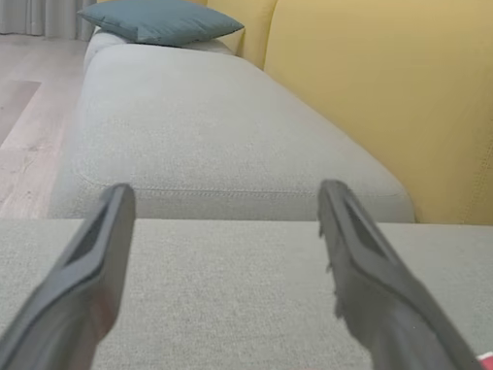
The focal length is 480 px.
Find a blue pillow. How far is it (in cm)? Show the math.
Position in the image: (173, 21)
Opposite edges: (88, 21), (237, 21)
Span in pixels = 237 − 88 = 149 px
Physical span ≈ 57.5 cm
Distance from the camera = focal length × physical span / span in pixels = 480 × 57.5 / 149 = 185.2 cm
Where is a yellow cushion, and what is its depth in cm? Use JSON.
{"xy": [483, 78], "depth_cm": 69.5}
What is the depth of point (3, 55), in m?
2.804
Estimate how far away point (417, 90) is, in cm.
83.8
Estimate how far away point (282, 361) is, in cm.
31.5
